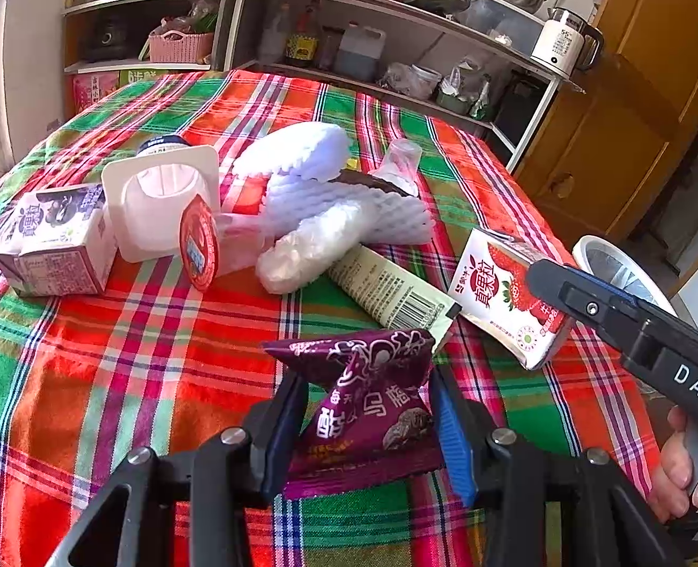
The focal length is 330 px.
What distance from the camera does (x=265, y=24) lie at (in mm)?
907

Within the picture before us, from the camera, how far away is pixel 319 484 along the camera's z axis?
3.50 inches

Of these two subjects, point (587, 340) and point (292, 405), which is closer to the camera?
point (292, 405)

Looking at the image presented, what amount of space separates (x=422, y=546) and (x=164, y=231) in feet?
0.637

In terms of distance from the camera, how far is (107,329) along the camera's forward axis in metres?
0.127

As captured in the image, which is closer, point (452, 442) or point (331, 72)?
point (452, 442)

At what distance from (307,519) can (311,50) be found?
51.35 inches

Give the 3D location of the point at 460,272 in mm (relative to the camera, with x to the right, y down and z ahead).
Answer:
(61, -6, 175)

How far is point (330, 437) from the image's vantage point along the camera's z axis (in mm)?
90

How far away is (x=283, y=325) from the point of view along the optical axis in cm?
16.0

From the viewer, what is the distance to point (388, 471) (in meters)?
0.095

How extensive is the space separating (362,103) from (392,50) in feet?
3.201

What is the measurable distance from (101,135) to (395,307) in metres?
0.320

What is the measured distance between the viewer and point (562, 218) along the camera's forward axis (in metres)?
1.252

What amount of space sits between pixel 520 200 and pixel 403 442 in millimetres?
356

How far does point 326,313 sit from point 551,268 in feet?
0.373

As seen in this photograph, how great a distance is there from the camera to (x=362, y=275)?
177mm

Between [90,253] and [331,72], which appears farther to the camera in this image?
[331,72]

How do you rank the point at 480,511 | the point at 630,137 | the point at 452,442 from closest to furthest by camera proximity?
the point at 452,442
the point at 480,511
the point at 630,137

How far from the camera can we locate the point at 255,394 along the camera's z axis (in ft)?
0.426

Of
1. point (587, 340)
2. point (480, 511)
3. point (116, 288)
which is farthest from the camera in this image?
point (587, 340)

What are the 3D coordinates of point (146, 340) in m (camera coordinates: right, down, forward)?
(-0.095, 0.026, 0.131)

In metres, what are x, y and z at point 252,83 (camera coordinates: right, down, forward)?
(-0.133, -0.268, 0.372)
